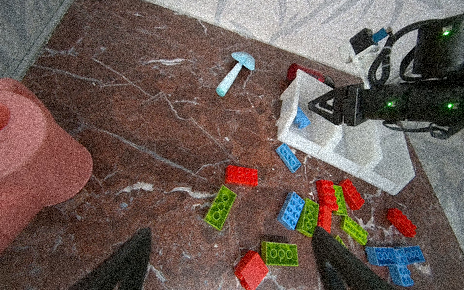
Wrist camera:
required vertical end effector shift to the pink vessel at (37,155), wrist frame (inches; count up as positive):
0.3
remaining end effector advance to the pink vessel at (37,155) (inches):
3.1
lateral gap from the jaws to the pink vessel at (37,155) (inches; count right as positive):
-7.4
